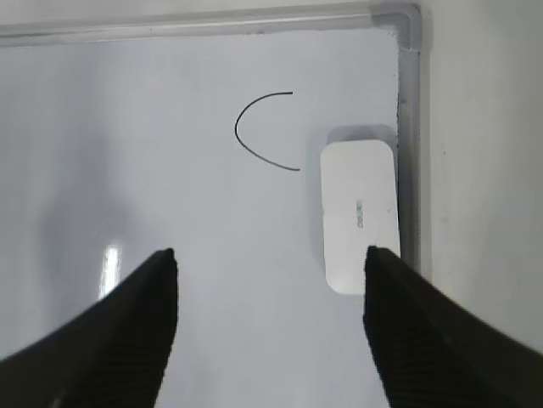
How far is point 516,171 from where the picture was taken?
36.3 cm

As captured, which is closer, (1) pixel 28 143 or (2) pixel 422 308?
(2) pixel 422 308

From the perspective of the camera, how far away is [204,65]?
0.418 m

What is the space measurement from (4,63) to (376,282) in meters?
0.508

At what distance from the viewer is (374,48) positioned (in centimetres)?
38.8

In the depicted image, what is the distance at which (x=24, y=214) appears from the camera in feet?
1.451

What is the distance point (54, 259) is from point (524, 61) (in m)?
0.486

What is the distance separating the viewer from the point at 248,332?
388 millimetres

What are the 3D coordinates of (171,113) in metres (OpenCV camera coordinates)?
(-0.102, -0.075, 0.420)

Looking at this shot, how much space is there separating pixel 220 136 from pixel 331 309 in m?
0.194

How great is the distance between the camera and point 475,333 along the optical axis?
0.077 metres

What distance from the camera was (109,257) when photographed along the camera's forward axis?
41.9 cm

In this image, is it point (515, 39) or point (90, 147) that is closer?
point (515, 39)

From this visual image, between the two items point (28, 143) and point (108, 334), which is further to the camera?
point (28, 143)

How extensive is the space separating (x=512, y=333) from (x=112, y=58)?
0.458 metres

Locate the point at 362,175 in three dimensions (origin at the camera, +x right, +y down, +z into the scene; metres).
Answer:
(0.075, -0.011, 0.350)

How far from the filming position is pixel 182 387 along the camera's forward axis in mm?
395

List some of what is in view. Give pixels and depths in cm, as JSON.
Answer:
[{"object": "eraser", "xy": [358, 213], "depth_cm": 34.6}]
